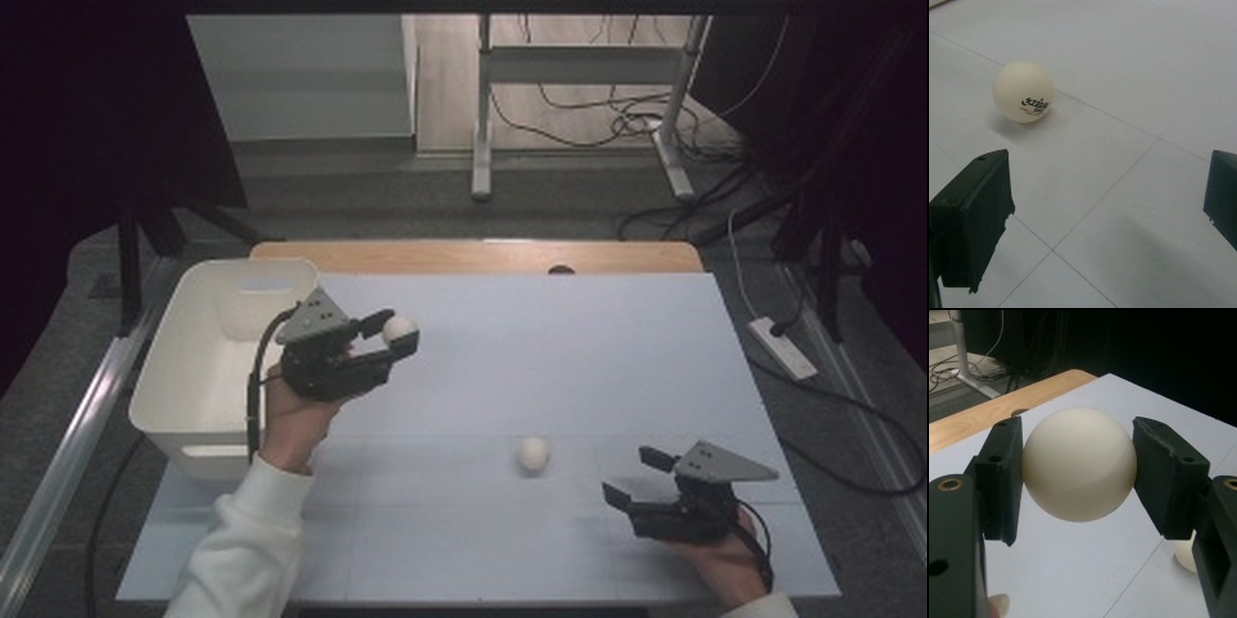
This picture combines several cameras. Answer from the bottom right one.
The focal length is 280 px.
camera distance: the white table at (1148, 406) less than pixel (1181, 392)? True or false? true
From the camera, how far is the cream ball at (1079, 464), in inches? Around 3.8 inches.
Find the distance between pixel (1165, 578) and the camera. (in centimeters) It's about 28.6 centimeters away.
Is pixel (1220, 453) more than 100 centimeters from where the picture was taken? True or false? false
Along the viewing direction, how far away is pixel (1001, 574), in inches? I'd say 10.2 inches.
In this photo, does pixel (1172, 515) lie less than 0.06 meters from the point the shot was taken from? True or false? false
